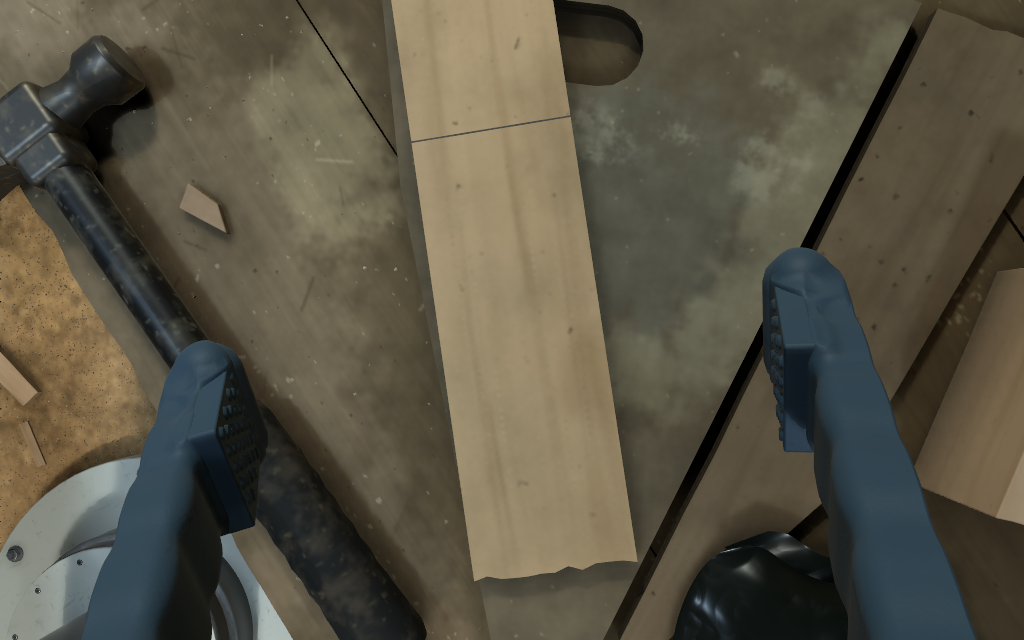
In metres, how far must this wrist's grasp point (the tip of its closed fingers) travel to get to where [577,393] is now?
0.145

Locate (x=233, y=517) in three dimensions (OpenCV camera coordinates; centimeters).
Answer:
(-5.8, 4.1, 14.8)

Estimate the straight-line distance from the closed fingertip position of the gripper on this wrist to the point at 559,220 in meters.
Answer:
0.153

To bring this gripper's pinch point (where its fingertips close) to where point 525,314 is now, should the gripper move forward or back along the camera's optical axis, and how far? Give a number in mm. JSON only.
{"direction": "forward", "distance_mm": 142}

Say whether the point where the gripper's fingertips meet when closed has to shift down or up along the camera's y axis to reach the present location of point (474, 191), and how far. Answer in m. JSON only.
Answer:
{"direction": "up", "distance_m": 0.066}

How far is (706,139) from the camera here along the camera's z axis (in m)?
0.324

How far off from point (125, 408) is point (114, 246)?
958 mm

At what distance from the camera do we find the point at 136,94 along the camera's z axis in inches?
13.93

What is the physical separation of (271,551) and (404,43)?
249mm

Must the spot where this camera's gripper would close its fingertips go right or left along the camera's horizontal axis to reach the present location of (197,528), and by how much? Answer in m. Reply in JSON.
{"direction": "left", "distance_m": 0.054}

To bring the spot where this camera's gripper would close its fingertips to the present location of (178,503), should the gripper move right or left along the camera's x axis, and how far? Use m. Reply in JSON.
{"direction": "left", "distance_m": 0.056}

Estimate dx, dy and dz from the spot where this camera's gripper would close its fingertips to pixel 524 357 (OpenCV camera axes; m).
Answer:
(0.008, 0.009, 0.141)

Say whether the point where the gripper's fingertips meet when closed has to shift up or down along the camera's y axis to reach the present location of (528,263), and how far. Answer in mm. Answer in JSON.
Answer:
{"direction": "up", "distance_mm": 33}

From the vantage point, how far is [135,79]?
33.6 centimetres

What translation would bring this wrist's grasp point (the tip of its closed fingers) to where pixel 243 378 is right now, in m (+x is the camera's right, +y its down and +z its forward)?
(-0.062, 0.006, -0.006)

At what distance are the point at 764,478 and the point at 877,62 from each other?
19.5 centimetres

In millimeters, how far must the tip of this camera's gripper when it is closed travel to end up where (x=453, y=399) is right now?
148

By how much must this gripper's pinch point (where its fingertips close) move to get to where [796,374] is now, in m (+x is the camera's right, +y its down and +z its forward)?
(0.056, 0.003, -0.042)

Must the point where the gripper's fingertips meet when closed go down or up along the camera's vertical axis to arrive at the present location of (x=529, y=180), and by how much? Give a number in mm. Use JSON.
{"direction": "up", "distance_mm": 71}

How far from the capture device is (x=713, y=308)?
1.057ft
